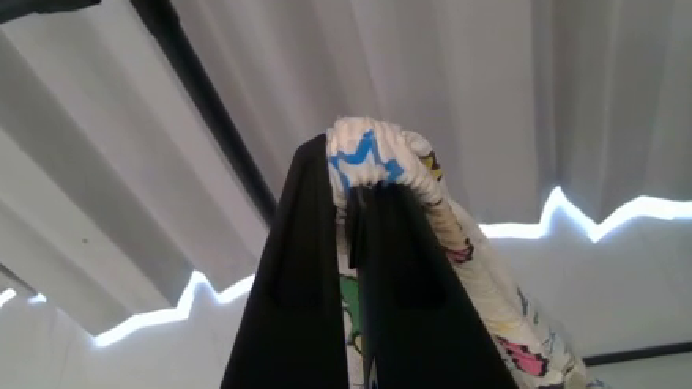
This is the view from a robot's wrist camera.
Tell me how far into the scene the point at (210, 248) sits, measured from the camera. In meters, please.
1.30
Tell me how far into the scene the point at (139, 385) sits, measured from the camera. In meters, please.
1.33
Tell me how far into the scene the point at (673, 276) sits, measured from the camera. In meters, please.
1.22
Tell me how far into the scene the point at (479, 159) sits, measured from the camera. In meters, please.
1.19
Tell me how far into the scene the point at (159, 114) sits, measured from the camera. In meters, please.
1.00
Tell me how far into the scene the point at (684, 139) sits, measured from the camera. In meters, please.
1.16
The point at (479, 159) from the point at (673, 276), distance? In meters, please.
0.50
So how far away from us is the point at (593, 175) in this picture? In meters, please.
1.22
